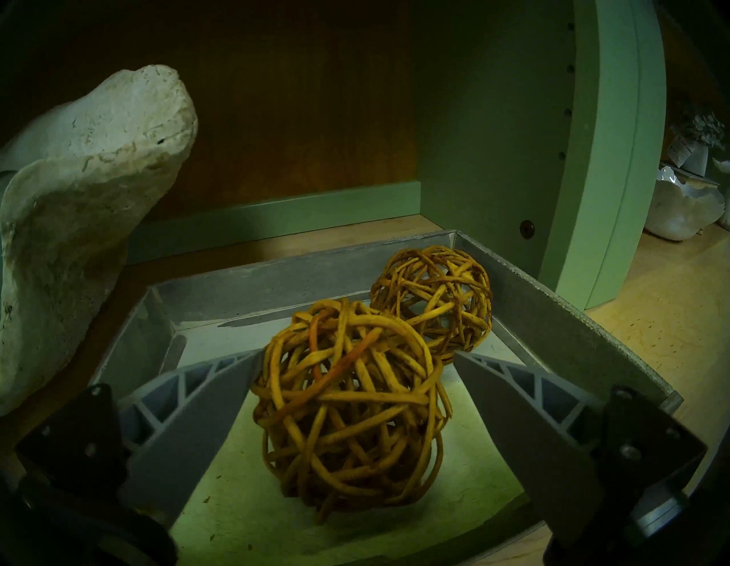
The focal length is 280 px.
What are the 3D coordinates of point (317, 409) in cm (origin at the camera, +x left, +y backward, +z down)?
(1.3, -8.5, 4.0)

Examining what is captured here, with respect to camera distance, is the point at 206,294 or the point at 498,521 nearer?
the point at 498,521

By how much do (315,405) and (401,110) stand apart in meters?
0.413

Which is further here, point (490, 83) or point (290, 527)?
point (490, 83)

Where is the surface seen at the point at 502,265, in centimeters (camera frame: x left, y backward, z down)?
(-10.4, -19.6, -1.1)

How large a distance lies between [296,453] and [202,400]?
0.113 ft

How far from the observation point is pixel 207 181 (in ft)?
1.175

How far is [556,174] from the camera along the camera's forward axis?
0.641 ft

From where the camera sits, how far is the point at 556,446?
0.185 feet

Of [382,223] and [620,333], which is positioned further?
[382,223]

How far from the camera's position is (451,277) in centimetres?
15.0

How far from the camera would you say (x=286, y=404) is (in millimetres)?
84

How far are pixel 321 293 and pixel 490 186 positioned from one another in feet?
0.667

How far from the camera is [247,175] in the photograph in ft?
1.208

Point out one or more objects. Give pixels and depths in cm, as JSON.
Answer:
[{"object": "shallow grey tray", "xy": [553, 328], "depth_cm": 16.0}]

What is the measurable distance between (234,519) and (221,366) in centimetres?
8.4

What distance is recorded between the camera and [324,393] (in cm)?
8.3

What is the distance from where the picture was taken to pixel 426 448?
84mm
